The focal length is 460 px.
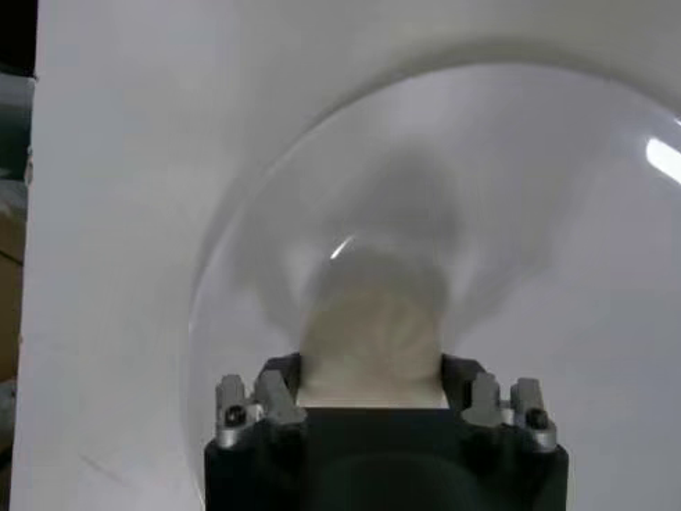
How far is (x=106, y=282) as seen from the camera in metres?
0.250

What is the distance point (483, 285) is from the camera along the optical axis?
24.1cm

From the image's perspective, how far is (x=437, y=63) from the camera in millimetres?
238

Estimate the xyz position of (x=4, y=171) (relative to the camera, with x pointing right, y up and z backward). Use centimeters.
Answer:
(-55.7, 13.9, -75.8)

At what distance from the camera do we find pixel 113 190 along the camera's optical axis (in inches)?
9.71

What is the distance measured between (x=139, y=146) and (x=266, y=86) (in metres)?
0.076

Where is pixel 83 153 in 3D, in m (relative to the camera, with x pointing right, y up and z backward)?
(-0.138, 0.055, -0.246)

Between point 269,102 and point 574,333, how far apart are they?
206 millimetres

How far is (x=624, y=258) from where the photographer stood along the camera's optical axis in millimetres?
236

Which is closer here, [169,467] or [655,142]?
[655,142]

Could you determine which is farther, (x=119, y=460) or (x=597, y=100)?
(x=119, y=460)

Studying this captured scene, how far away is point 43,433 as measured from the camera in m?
0.257

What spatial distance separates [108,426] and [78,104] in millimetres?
177

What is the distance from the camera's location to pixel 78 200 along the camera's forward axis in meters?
0.247

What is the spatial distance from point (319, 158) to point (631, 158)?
154mm

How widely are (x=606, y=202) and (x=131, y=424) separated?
0.284 m

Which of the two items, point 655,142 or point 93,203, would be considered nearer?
point 655,142

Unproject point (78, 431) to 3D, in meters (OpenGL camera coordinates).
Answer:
(-0.148, -0.099, -0.256)

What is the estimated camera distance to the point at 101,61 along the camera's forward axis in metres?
0.242

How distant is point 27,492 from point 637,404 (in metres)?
0.346

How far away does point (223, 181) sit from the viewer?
0.245 m

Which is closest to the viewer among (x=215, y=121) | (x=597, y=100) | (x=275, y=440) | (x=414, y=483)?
(x=414, y=483)

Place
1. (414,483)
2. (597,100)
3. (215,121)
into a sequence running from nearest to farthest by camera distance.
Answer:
(414,483) < (597,100) < (215,121)
